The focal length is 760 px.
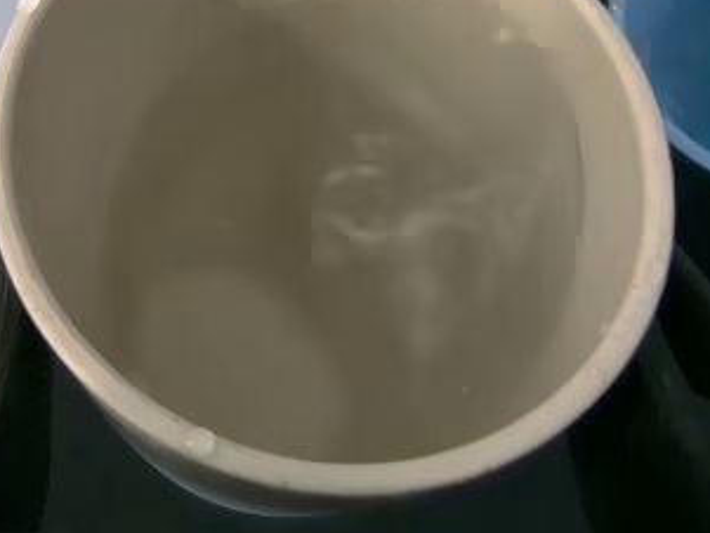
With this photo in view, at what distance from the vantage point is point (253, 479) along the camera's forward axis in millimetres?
63

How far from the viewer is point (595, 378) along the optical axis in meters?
0.075

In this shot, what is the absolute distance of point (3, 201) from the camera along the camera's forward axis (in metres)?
0.069

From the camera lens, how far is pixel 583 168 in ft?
0.322

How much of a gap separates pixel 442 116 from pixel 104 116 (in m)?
0.051

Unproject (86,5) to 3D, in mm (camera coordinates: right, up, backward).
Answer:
(-32, 32, -86)

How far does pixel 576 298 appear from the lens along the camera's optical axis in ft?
0.315

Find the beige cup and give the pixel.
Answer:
(333,187)

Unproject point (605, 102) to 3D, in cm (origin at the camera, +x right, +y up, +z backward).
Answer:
(2.8, 1.9, -9.2)

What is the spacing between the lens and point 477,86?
111 mm

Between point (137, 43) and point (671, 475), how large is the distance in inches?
3.19

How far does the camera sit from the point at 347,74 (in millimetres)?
120

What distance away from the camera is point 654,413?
86 millimetres
